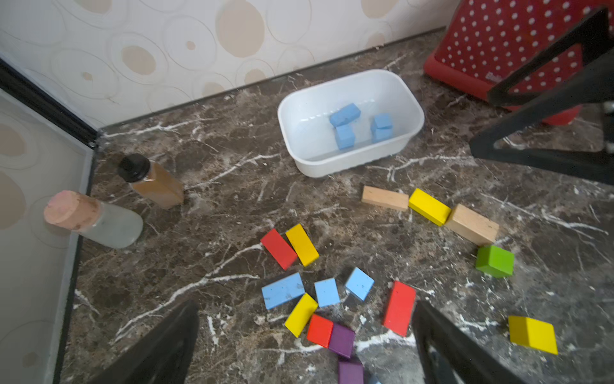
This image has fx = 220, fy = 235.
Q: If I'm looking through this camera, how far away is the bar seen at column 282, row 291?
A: 31.7 centimeters.
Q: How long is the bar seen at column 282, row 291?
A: 6.0 centimeters.
